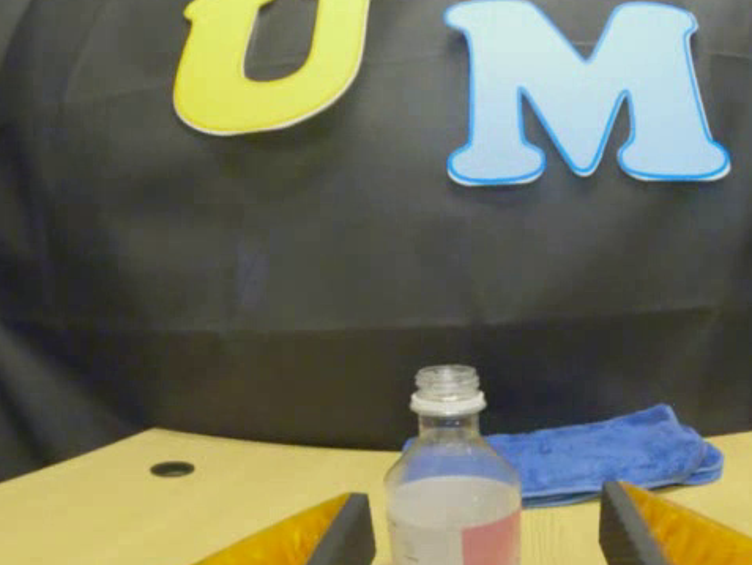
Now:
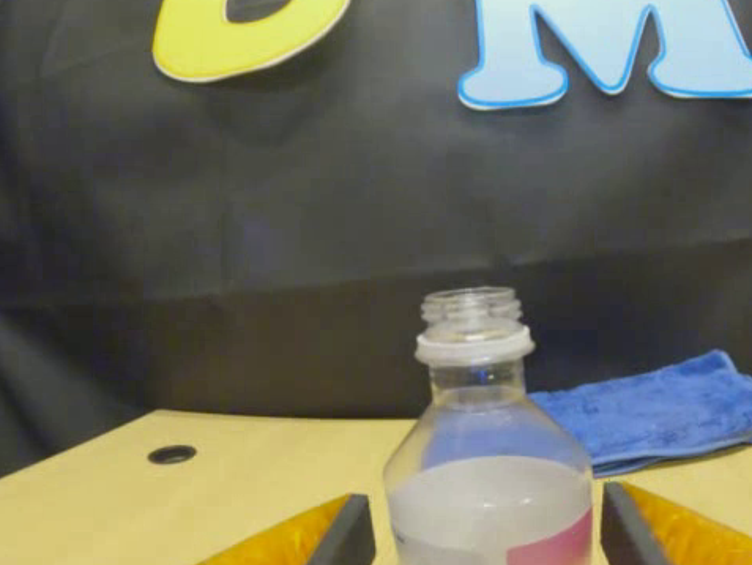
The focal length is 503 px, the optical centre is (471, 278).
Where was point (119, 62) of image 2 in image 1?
[140, 101]
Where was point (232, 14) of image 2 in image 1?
[249, 71]
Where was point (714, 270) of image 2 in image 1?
[665, 333]
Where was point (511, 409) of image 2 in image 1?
[474, 446]
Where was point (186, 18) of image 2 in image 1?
[206, 68]
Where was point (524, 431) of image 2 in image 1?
[485, 463]
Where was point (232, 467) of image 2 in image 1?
[227, 484]
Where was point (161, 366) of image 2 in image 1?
[162, 390]
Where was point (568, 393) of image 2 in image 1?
[527, 436]
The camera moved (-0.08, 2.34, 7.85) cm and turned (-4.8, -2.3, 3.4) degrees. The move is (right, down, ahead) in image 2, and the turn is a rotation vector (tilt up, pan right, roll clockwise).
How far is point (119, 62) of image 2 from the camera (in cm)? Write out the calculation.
Same point in image 1: (140, 101)
Lens distortion: too large to triangulate
Estimated depth ≈ 54.8 cm
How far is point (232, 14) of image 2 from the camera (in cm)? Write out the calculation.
Same point in image 1: (249, 71)
Lens distortion: too large to triangulate
Estimated depth ≈ 53.5 cm
